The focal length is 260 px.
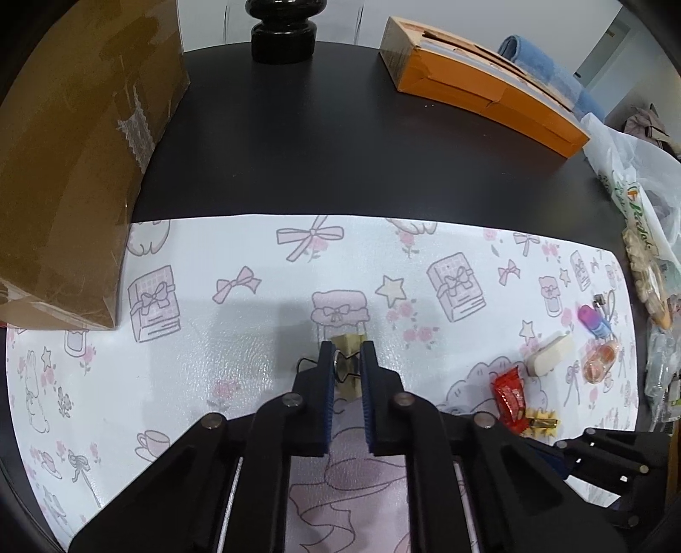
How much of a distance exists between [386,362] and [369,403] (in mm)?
57

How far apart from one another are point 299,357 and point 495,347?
12.7 cm

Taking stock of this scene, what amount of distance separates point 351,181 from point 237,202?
0.079 m

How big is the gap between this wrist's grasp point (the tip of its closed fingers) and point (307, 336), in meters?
0.022

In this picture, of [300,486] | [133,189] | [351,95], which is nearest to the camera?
[300,486]

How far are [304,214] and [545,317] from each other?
20.3 centimetres

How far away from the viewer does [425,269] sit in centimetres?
16.1

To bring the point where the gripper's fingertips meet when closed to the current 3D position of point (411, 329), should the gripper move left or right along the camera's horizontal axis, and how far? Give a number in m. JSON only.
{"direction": "right", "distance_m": 0.037}

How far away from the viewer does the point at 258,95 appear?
0.195 meters

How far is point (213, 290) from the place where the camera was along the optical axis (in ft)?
0.439

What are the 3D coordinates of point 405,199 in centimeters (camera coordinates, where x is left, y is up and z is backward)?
(-4.2, 5.8, -17.7)

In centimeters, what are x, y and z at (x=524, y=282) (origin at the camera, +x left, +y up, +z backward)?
(-14.2, -0.1, -17.5)

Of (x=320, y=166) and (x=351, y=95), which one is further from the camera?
(x=351, y=95)

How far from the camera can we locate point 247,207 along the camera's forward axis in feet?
0.505

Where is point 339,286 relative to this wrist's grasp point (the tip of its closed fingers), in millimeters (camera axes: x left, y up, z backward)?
(4, 32, -17)

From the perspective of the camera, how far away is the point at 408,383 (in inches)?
5.37

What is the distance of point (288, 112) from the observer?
19.0 cm

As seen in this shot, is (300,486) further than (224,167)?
No

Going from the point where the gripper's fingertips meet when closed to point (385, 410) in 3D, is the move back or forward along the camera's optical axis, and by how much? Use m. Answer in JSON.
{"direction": "back", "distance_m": 0.052}

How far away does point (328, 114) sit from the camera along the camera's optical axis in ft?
0.645

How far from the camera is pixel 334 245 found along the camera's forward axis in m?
0.155

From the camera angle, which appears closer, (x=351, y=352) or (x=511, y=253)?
(x=351, y=352)

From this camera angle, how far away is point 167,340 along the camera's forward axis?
120mm

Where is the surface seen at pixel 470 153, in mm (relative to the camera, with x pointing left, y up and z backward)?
(-122, 125, -215)

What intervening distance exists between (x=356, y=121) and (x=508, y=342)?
21.6cm

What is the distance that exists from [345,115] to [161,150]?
0.540 ft

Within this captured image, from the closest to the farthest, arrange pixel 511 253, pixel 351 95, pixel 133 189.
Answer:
pixel 133 189, pixel 511 253, pixel 351 95
